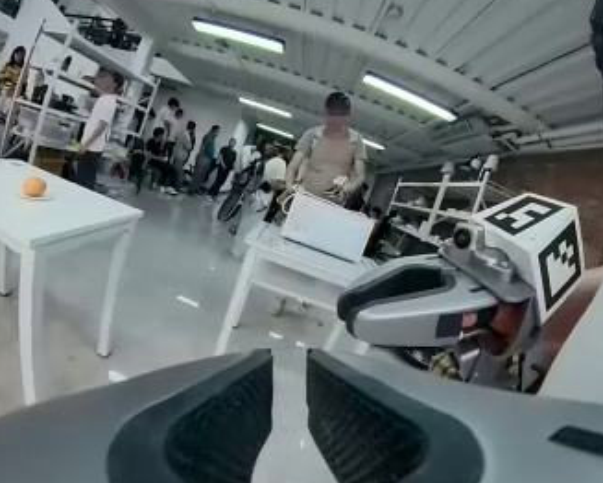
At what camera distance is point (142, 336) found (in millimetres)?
1530

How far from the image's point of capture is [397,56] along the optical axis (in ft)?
8.44

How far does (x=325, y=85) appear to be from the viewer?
175.16 inches

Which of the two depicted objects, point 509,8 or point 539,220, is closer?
point 539,220

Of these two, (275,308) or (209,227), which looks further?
(209,227)

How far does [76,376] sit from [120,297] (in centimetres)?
78.4

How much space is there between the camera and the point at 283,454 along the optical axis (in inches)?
46.40

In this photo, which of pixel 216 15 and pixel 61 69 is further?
pixel 216 15

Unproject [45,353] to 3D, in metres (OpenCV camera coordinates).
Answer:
(-1.248, 0.588, 1.047)

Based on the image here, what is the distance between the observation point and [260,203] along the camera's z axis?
10.835ft

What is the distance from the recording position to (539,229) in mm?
181

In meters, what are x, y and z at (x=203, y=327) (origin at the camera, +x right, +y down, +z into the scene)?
(-0.681, 0.615, 1.884)

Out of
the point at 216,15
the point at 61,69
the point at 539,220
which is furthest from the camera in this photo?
the point at 216,15

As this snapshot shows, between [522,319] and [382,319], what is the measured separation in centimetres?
10.6

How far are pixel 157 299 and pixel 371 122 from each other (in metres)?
4.84

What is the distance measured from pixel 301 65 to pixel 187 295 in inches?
151.02

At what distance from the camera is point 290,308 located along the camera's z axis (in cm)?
264.9

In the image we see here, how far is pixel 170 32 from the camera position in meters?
3.79

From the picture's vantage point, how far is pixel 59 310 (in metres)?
1.34

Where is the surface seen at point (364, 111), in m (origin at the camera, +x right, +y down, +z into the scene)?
(1.187, -2.402, 4.790)

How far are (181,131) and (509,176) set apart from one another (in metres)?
5.84

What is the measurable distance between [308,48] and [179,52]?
270.8 centimetres

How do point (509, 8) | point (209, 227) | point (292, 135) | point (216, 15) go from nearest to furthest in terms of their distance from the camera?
point (509, 8) < point (216, 15) < point (209, 227) < point (292, 135)
